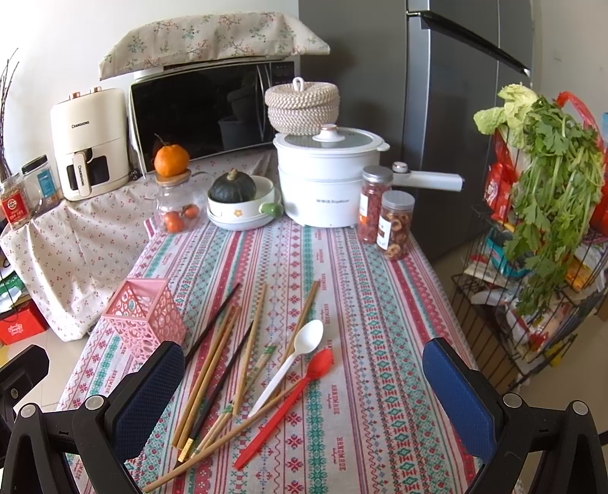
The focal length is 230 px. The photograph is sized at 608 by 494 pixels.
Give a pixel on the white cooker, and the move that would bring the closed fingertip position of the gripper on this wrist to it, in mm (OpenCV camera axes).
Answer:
[326,182], offset (40, -177, 401)

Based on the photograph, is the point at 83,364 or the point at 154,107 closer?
the point at 83,364

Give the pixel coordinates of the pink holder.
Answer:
[146, 313]

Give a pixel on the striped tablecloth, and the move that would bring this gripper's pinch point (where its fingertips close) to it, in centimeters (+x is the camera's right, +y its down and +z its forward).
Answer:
(380, 304), offset (11.8, 4.1, 30.2)

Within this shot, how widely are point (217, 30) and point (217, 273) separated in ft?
1.932

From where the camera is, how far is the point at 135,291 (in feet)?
1.135

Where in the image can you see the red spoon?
(292, 398)

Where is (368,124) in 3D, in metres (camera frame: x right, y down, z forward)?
(0.192, -0.400, 0.782)

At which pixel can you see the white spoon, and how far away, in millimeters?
[292, 360], 337 millimeters

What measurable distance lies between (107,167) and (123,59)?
0.310m

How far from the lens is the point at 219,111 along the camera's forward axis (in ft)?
2.157

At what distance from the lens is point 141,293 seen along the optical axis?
0.347 meters

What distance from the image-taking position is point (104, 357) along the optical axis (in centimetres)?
33.3

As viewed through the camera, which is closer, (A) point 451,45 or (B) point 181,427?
(B) point 181,427

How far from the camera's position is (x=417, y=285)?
461mm

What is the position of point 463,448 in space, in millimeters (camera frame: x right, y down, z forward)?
(175, 215, 219)

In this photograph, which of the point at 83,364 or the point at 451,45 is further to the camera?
the point at 451,45

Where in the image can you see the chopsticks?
(230, 365)

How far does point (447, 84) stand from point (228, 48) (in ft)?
1.890

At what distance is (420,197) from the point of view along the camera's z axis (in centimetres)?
73.4

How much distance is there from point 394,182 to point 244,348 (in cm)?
46.7

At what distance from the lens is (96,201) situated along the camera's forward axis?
61.5 centimetres

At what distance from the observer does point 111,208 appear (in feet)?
2.135
